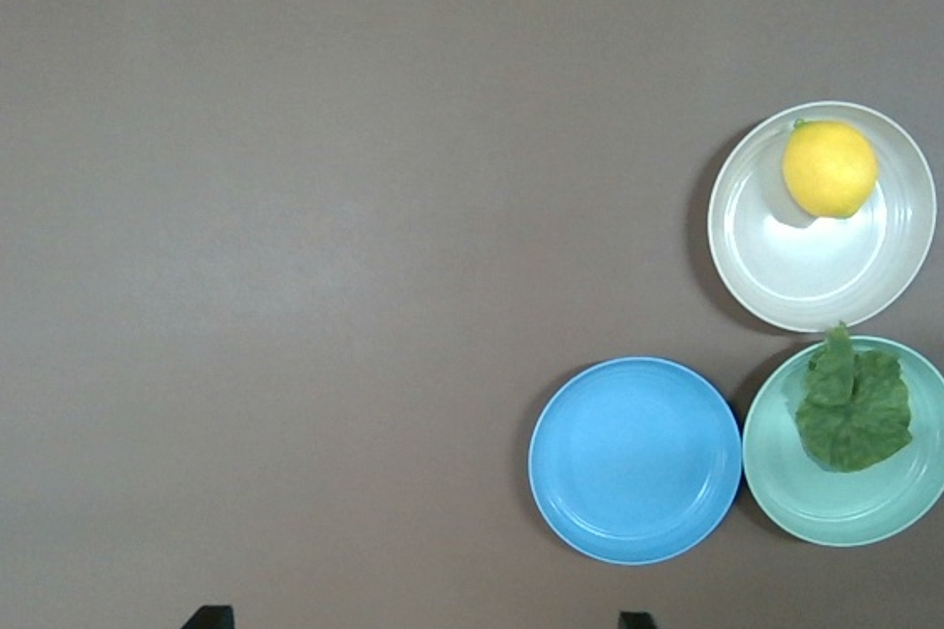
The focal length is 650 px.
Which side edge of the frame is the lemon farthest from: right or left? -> Left
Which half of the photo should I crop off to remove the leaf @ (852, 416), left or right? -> Right
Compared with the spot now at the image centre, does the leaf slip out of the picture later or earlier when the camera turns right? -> Later
